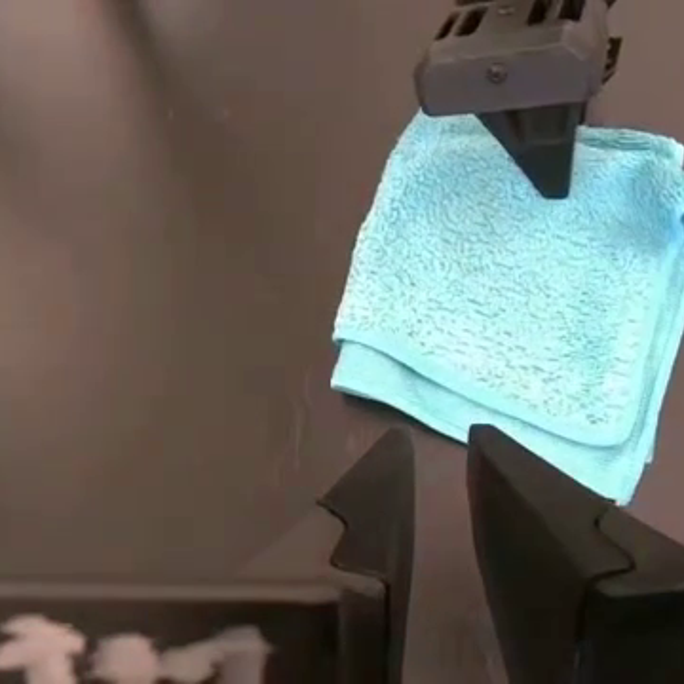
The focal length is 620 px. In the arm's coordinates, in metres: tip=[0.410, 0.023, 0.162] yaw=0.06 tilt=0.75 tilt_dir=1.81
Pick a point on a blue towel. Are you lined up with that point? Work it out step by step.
Blue towel: pixel (517, 297)
Spot straight below the gripper: (466, 530)
Offset right in the image ≈ 0.028 m
Offset up in the image ≈ 0.105 m
Image right, in the arm's axes = (cos(yaw), sin(yaw)) = (cos(0.06), sin(0.06)) = (0.998, 0.060)
Image up, in the arm's axes = (-sin(yaw), cos(yaw)) = (-0.060, 0.998)
Move = offset right × image right + offset up × image up = 0.028 × (0.998, 0.060) + 0.105 × (-0.060, 0.998) = (0.022, 0.106) m
Target = tip + move = (0.410, 0.023) + (0.022, 0.106) = (0.432, 0.129) m
Length of the move = √(0.022² + 0.106²) = 0.108 m
Lined up (within 0.02 m)? 0.108 ≥ 0.02, so no
